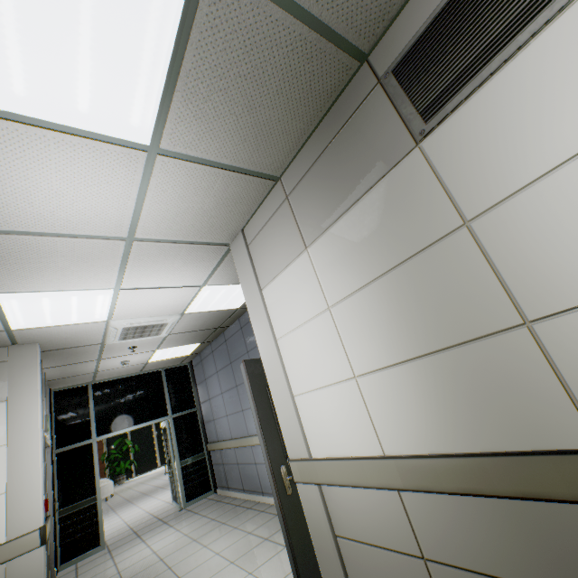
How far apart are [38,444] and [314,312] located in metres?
3.88

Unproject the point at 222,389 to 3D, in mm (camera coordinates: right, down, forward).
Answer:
(-1497, 2270, 6516)

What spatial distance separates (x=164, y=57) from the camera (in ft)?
4.59

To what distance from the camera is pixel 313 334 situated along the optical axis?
2.21 m

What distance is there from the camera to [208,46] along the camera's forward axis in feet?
4.64

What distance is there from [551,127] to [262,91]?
1415mm

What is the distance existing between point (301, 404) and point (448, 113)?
214 centimetres

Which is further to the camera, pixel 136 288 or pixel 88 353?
pixel 88 353

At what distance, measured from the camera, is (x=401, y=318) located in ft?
5.35

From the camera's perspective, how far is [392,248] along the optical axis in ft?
5.43

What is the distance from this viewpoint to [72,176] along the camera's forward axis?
183 centimetres

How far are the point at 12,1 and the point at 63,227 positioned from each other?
4.65 feet

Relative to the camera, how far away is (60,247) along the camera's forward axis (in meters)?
2.37

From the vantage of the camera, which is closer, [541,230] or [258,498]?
[541,230]

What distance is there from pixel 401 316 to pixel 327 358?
69 cm

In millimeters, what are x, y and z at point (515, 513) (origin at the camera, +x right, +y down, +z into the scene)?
(979, 971, 1250)

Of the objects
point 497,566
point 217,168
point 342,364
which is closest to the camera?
point 497,566

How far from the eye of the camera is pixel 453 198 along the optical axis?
1.39 metres

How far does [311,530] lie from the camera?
7.50 feet

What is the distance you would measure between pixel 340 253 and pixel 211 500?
7091 millimetres

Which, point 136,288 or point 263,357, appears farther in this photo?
point 136,288

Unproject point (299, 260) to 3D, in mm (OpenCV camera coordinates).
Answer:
(83, -227, 2305)

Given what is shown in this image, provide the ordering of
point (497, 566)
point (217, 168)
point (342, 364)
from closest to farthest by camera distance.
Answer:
point (497, 566)
point (342, 364)
point (217, 168)
